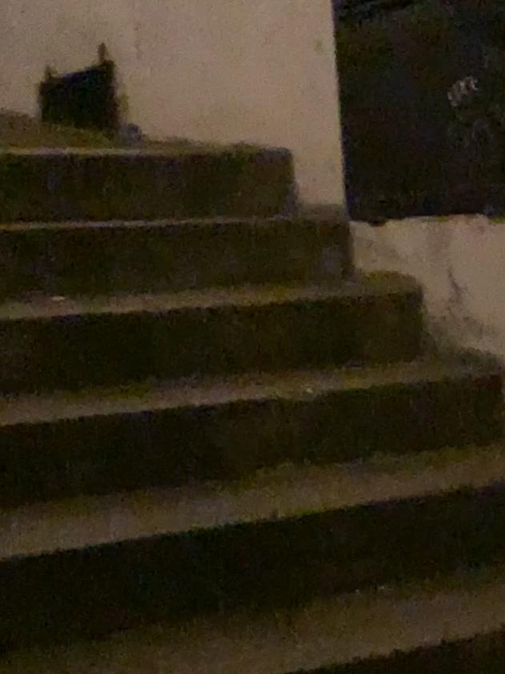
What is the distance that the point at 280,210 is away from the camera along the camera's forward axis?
134 inches

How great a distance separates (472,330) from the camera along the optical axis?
281 cm

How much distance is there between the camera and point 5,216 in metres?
3.14

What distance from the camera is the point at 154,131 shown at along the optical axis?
4.19 m

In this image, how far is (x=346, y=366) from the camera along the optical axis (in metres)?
2.85

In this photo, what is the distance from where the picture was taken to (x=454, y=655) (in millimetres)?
2054

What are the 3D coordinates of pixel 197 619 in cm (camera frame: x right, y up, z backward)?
(-9, -47, -213)

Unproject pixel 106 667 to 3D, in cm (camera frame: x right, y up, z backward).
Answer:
(-22, -50, -196)

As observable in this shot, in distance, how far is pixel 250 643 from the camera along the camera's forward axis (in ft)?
6.67

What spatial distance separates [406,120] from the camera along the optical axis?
117 inches

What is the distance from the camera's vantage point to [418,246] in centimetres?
297

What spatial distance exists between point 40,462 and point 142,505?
0.73 ft

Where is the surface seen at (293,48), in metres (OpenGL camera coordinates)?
(0.11, 0.76, -3.42)
